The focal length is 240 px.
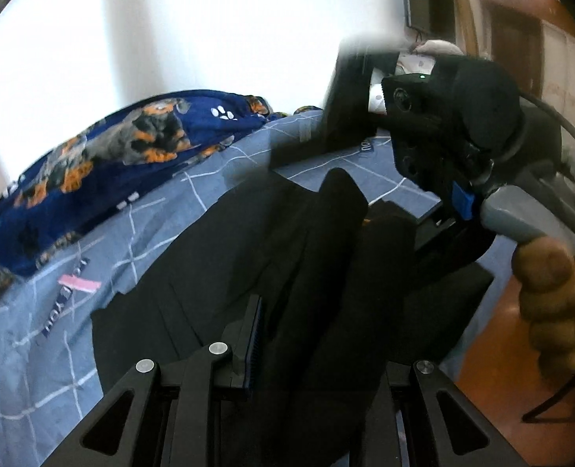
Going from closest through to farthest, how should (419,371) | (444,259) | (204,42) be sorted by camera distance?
(419,371)
(444,259)
(204,42)

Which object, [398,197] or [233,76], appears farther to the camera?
[233,76]

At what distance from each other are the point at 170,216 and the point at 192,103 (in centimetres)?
30.2

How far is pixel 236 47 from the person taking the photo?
1.727 feet

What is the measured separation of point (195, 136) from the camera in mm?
444

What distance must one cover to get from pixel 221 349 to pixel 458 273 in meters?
0.224

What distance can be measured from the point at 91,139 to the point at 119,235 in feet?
0.851

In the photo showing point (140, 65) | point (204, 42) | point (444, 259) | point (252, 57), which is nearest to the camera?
point (444, 259)

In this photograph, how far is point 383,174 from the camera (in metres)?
0.364

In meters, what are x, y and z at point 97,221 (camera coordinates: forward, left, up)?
(0.342, 0.347, 0.024)

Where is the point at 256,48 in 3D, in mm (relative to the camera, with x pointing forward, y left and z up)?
(563, 89, 551)

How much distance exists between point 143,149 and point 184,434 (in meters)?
0.464

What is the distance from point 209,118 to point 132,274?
371mm

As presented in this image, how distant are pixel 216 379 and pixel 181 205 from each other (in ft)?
1.109

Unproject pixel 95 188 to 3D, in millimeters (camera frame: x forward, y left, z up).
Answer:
(328, 345, 84)

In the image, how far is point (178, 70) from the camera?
47.4 cm

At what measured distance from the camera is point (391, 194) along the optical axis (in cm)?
32.4

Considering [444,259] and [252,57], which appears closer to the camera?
[444,259]

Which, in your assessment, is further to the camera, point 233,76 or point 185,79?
point 233,76

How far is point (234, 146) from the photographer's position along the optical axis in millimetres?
496

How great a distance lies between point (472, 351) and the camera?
151mm

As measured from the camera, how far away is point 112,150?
1.121 feet

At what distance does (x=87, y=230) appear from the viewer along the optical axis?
13.06 inches
